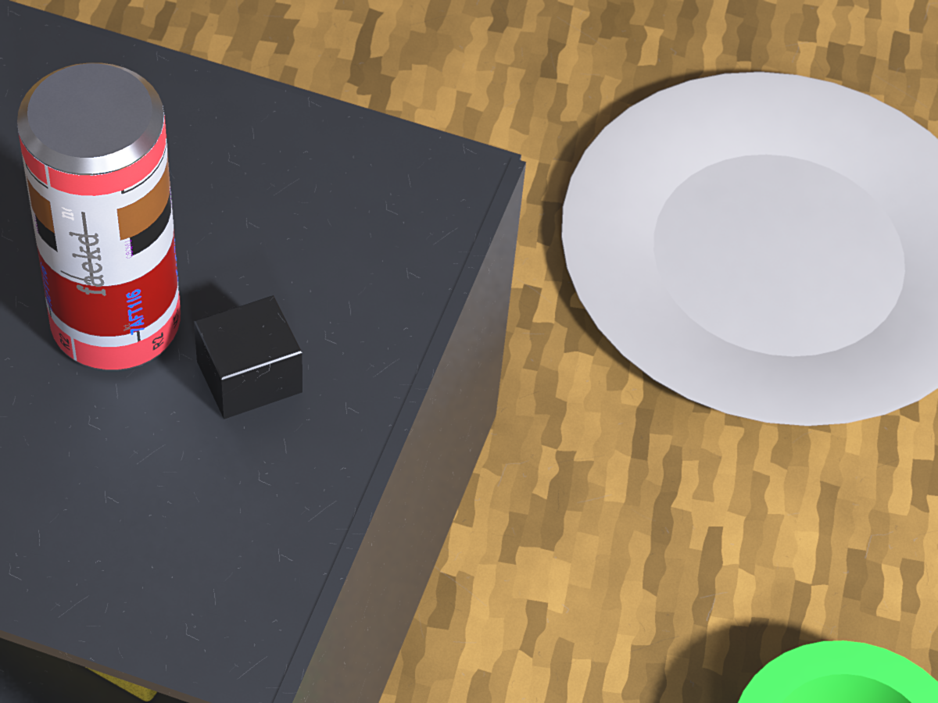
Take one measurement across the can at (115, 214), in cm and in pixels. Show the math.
Physical size ≈ 5.2 cm
Opposite edges: (34, 226), (171, 206)
Size in the image = √((171 − 34)² + (226 − 206)²) = 138 px
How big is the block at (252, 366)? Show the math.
Physical size ≈ 4.1 cm
Opposite edges: (233, 308), (265, 404)
Size in the image = √((265 − 233)² + (404 − 308)²) = 101 px
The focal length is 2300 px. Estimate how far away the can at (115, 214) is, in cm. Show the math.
Depth = focal length × physical size ÷ size in the image = 2300 × 5.2 ÷ 138 = 86.7 cm
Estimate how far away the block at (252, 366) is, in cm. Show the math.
Depth = focal length × physical size ÷ size in the image = 2300 × 4.1 ÷ 101 = 93.4 cm
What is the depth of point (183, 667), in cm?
85.9
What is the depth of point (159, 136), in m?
0.837
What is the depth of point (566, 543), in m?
1.133
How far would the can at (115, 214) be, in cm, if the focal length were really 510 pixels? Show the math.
Depth = focal length × physical size ÷ size in the image = 510 × 5.2 ÷ 138 = 19.2 cm
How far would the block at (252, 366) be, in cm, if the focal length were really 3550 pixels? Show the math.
Depth = focal length × physical size ÷ size in the image = 3550 × 4.1 ÷ 101 = 144.1 cm
